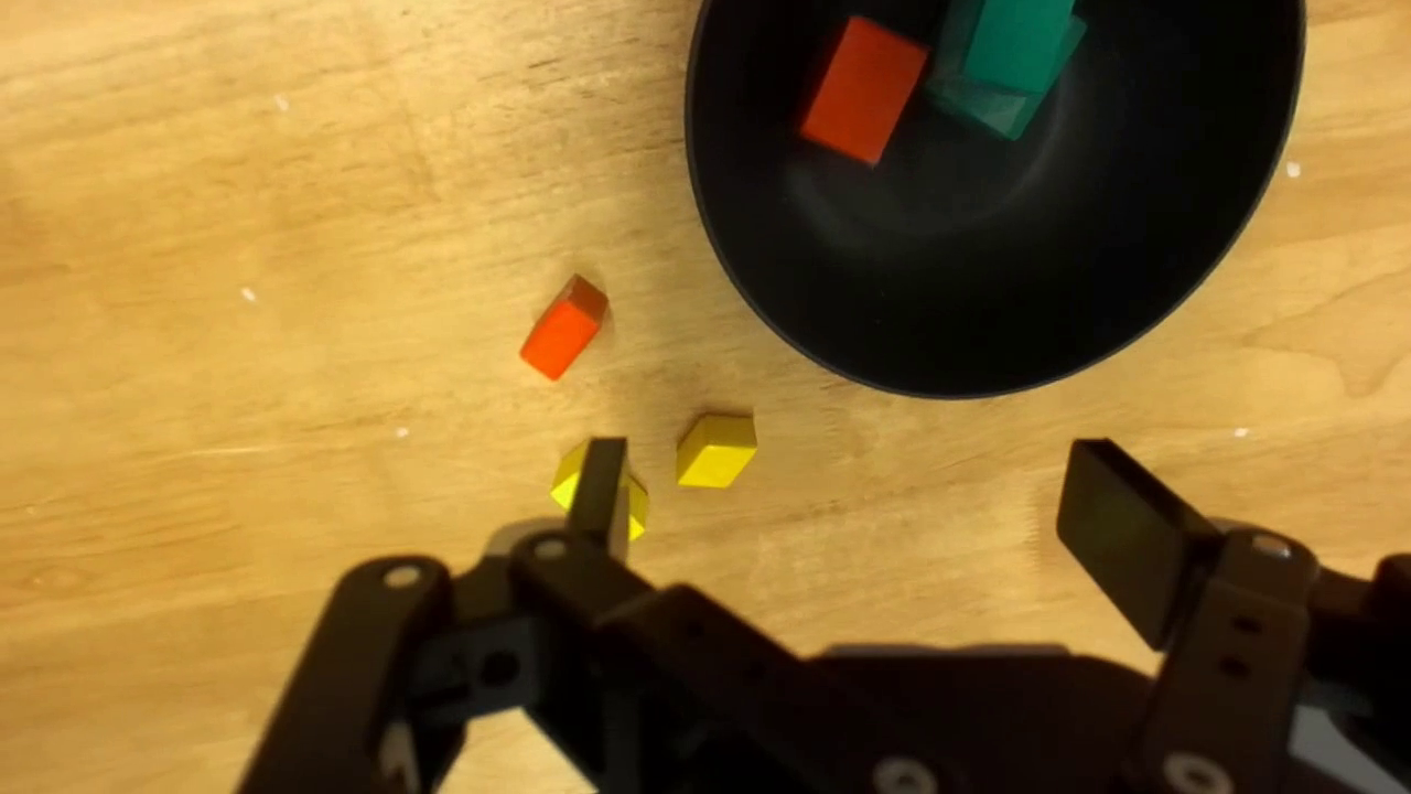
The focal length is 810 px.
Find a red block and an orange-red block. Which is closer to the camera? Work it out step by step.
Red block: pixel (865, 89), depth ≈ 24.5 cm
Orange-red block: pixel (563, 331), depth ≈ 28.1 cm
Comparison: 24.5 < 28.1
Closer: red block
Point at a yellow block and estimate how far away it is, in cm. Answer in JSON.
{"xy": [717, 451], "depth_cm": 30.7}
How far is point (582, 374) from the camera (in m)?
0.32
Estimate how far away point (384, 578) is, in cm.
10.3
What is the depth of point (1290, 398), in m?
0.33
